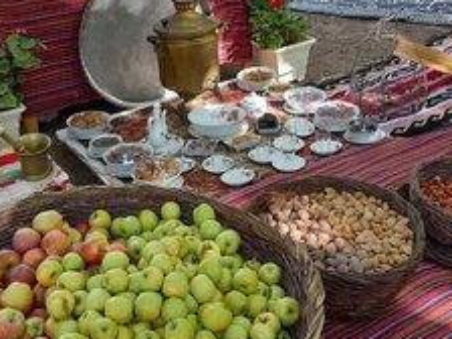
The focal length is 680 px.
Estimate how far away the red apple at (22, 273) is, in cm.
199.8
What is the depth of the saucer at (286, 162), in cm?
328.7
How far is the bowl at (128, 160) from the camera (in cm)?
328.2
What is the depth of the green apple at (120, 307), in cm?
177.9
